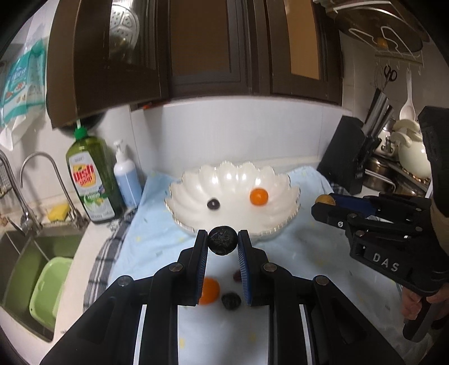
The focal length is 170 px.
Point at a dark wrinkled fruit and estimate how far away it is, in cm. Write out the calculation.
Pixel: (222, 244)
Endpoints: (222, 225), (222, 255)
Size in the image = 255 - 225 = 30 px
True size ≈ 2.1 cm
Depth = focal length · true size / size in the image = 170 · 2.1 / 30 = 11.9 cm
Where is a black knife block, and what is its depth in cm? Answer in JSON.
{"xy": [348, 157], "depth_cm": 39.1}
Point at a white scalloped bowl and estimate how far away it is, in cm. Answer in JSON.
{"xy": [180, 202], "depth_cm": 37.8}
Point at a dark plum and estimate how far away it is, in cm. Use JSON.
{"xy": [231, 300], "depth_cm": 20.3}
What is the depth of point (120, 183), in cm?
37.6
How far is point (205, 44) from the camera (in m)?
0.421
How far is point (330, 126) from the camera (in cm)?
50.5
